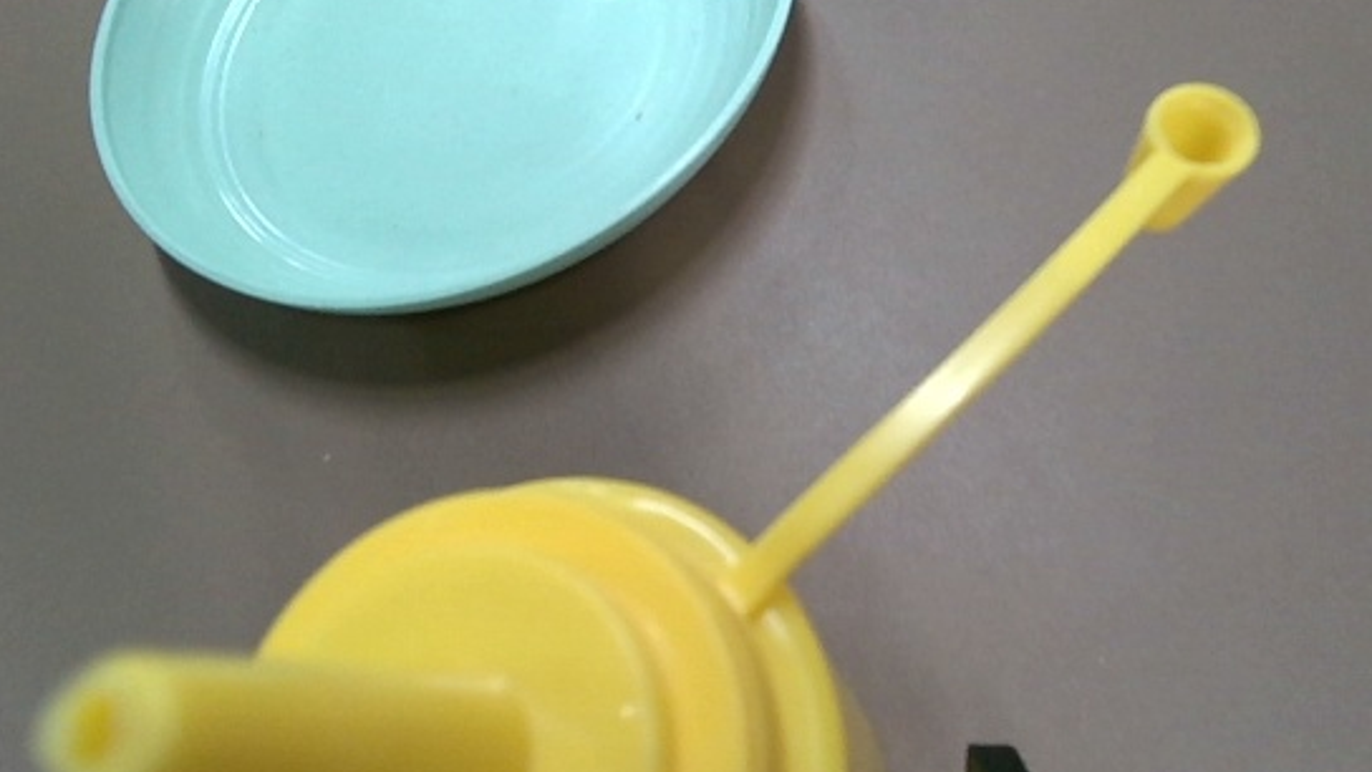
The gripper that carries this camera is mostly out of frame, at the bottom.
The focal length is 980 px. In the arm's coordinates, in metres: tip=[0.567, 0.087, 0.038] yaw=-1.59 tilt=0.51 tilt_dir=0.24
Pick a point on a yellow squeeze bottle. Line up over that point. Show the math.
Yellow squeeze bottle: at (540, 758)
Where the gripper would land: (688, 765)
Offset right in the picture ~ 0.010 m, after correcting for the viewing angle (in raw pixels, the point is left of the landing spot)
Offset up in the picture ~ -0.003 m
Picture right, in the arm's axes = (cos(yaw), sin(yaw)) = (cos(-1.59), sin(-1.59)) = (-0.019, -1.000)
Picture up, in the arm's axes = (-sin(yaw), cos(yaw)) = (1.000, -0.019)
Move = offset right * picture right + offset up * picture up = 0.010 * (-0.019, -1.000) + (-0.003) * (1.000, -0.019) = (-0.003, -0.010) m
New position = tip + move = (0.567, 0.087) + (-0.003, -0.010) = (0.564, 0.077) m
Length of the move = sqrt((-0.003)**2 + (-0.010)**2) = 0.010 m
Lined up already (within 0.02 m)? 0.010 < 0.02, so yes
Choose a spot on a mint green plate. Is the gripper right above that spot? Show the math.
Mint green plate: at (424, 41)
Where the gripper would land: (688, 765)
Offset right in the picture ~ -0.089 m
Offset up in the picture ~ 0.201 m
Picture right, in the arm's axes = (cos(yaw), sin(yaw)) = (cos(-1.59), sin(-1.59)) = (-0.019, -1.000)
Picture up, in the arm's axes = (-sin(yaw), cos(yaw)) = (1.000, -0.019)
Move = offset right * picture right + offset up * picture up = -0.089 * (-0.019, -1.000) + 0.201 * (1.000, -0.019) = (0.203, 0.085) m
New position = tip + move = (0.567, 0.087) + (0.203, 0.085) = (0.770, 0.172) m
Length of the move = sqrt(0.203**2 + 0.085**2) = 0.220 m
Lined up (within 0.02 m)? 0.220 >= 0.02, so no
